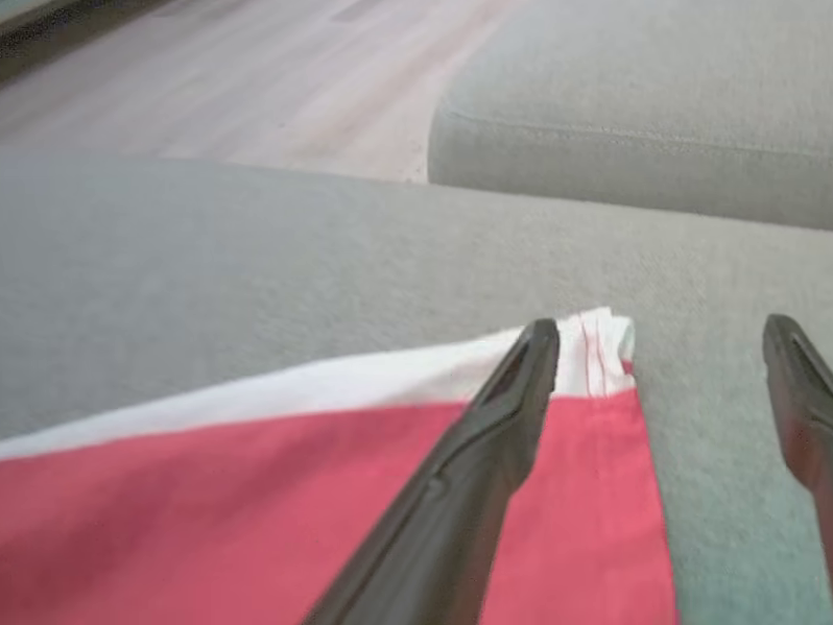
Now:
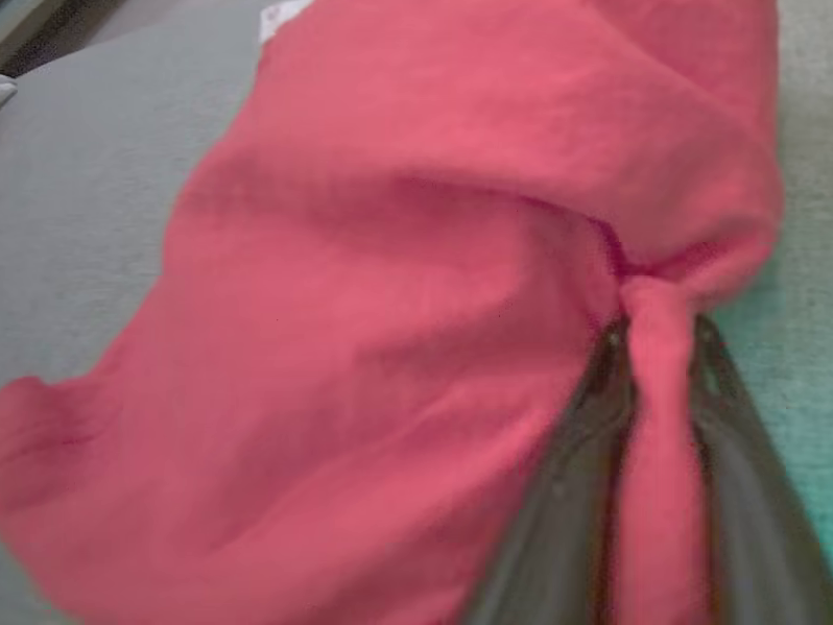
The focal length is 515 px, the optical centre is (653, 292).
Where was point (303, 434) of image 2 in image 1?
out of view
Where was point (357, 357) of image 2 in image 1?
out of view
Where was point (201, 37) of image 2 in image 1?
[95, 236]
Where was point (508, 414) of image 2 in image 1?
out of view
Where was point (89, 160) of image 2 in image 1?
out of view
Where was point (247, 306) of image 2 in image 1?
out of view
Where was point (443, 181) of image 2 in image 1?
out of view
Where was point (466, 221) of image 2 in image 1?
out of view
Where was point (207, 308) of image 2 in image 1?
out of view
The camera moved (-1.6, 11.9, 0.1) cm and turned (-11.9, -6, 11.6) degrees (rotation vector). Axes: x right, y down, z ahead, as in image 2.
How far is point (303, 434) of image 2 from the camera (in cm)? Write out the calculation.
In image 1: out of view, so can't triangulate
Depth by eye ≈ 8.4 cm
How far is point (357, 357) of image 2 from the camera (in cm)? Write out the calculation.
In image 1: out of view, so can't triangulate
Depth by eye ≈ 8.5 cm
